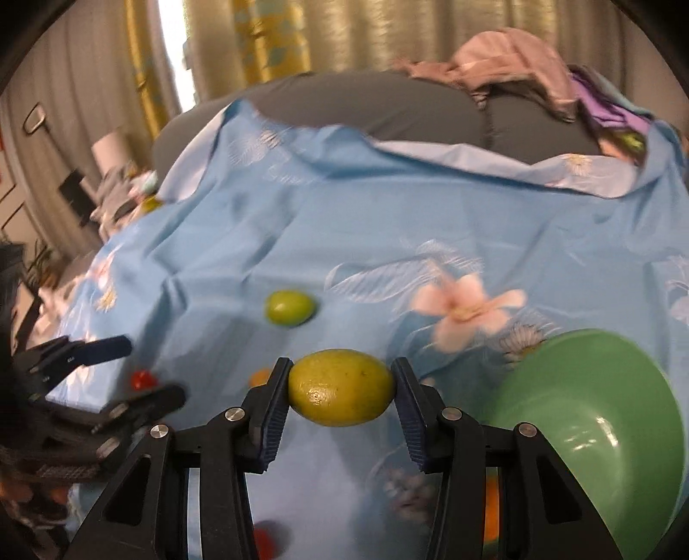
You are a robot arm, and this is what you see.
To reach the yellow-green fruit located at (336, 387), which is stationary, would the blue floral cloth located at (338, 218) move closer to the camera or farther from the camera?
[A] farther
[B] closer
[B]
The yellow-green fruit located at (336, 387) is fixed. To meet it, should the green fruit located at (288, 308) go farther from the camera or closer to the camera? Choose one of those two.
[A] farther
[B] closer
[B]
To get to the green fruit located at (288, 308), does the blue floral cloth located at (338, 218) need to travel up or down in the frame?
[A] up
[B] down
[B]
